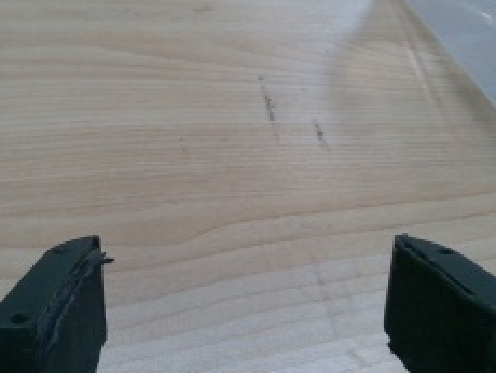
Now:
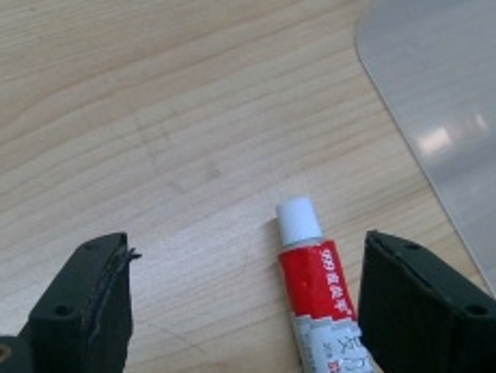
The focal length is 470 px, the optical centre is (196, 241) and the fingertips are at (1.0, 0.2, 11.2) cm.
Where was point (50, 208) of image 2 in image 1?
[212, 347]
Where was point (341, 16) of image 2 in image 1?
out of view
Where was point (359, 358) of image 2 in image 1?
out of view
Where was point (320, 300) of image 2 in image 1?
out of view
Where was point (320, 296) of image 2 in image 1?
out of view
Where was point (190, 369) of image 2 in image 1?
out of view
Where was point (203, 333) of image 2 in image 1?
out of view
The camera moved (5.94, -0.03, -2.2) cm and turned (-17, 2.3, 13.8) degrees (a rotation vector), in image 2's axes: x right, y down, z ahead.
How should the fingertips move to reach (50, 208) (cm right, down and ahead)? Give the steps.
Match in image 1: (212, 347)
Lens distortion: small
Without the rotation = (212, 347) rotated by (17, -2.3, -13.8) degrees = (201, 203)
Parallax in x = 201 − 50 = 151 px
Pixels from centre = 201 − 196 = 5 px
Depth = (focal length × move right − pixels from centre × move ahead) ÷ parallax = (470 × 5.94 − 5 × (-2.2)) ÷ 151 = (2791.8 − (-11)) ÷ 151 = 2802.8 ÷ 151 = 18.6 cm
Right of the camera = (x − centre x) × depth ÷ focal length = (50 − 196) × 18.6 ÷ 470 = -5.8 cm
Down from the camera = (y − centre y) × depth ÷ focal length = (208 − 241) × 18.6 ÷ 470 = -1.3 cm
From the fingertips = (right, down, depth) − fingertips = (-5.8, -1.3, 18.6) − (1.0, 0.2, 11.2) = (-6.8, -1.5, 7.4) cm
Would closing now pinch that exact spot? no
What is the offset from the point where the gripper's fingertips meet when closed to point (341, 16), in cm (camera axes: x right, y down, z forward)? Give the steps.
Match in image 1: out of view, so can't triangulate
Estimated depth ≈ 21.4 cm
Right of the camera ≈ 6.7 cm
Down from the camera ≈ -10.4 cm
From the fingertips = (right, down, depth) − fingertips = (6.7, -10.4, 21.4) − (1.0, 0.2, 11.2) = (5.7, -10.6, 10.2) cm
Would closing now pinch that exact spot? no
